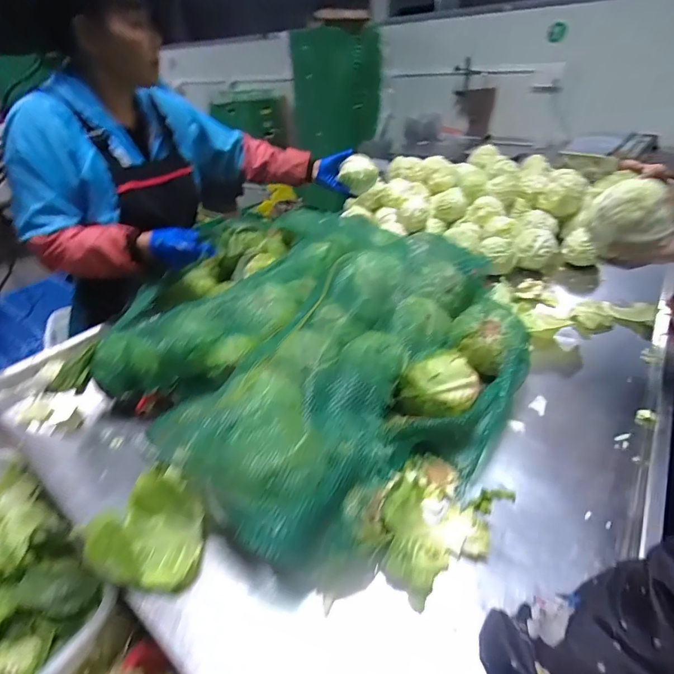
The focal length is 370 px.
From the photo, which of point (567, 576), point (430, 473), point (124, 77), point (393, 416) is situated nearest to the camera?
point (567, 576)

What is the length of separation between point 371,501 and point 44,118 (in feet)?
3.236

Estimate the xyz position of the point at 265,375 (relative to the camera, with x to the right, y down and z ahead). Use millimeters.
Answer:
(-121, 66, 628)

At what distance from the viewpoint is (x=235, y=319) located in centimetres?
73.9

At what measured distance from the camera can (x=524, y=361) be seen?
2.299 ft

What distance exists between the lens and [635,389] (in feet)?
2.392

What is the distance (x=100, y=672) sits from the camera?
0.685 meters

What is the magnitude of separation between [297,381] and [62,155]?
2.332ft

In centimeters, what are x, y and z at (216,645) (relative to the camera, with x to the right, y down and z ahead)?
(-14.6, 37.2, 44.7)

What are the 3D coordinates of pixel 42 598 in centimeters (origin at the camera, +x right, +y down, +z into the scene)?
(-55.6, 49.3, 70.1)

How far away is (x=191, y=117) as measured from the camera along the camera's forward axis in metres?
1.052

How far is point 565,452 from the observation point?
631 millimetres

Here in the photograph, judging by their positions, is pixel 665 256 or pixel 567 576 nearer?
pixel 567 576

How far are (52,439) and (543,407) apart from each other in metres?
0.938

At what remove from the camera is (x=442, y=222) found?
1.312 metres

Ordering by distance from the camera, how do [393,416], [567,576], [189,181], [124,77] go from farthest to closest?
[189,181] > [124,77] > [393,416] > [567,576]

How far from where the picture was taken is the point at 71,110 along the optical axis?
0.801 m

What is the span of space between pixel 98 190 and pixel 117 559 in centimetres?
76.8

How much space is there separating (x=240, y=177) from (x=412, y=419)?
1.036 meters

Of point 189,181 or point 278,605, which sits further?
point 189,181

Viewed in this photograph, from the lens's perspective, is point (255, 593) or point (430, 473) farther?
point (430, 473)

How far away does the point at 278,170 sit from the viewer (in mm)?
1224

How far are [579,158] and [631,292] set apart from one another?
3.136 feet
